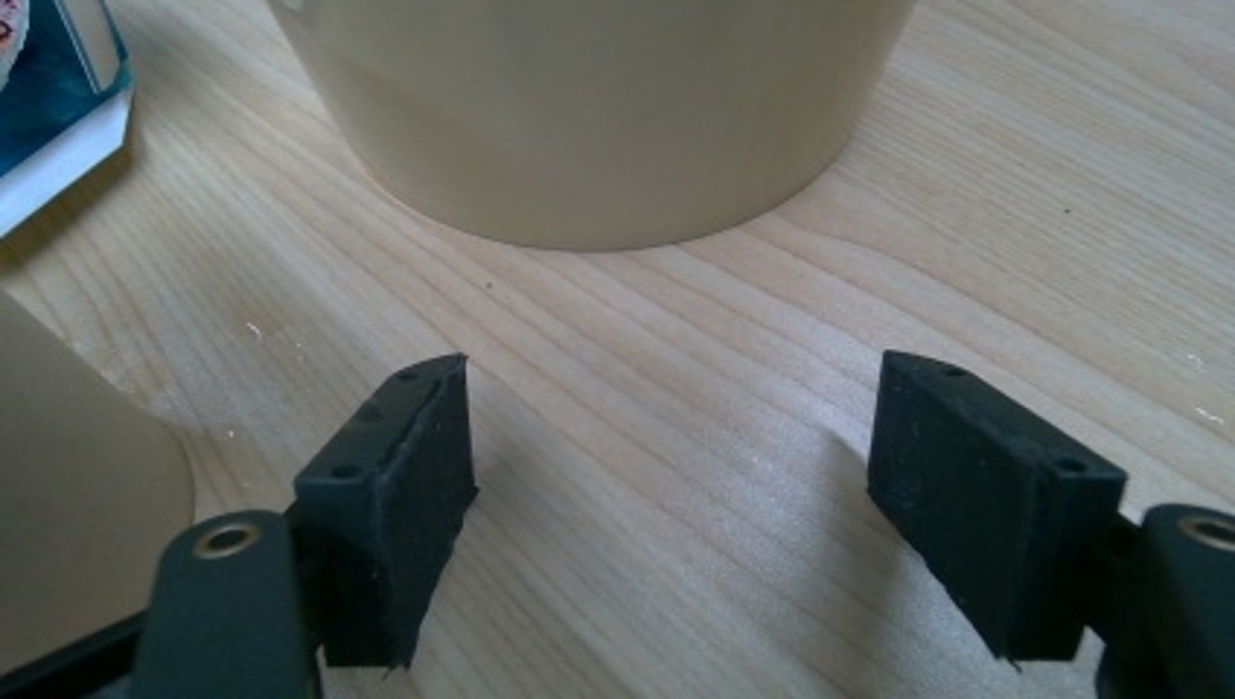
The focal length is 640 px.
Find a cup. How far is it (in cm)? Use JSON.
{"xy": [584, 123], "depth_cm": 10.2}
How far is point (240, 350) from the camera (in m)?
0.12
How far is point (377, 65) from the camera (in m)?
0.10
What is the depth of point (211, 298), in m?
0.12
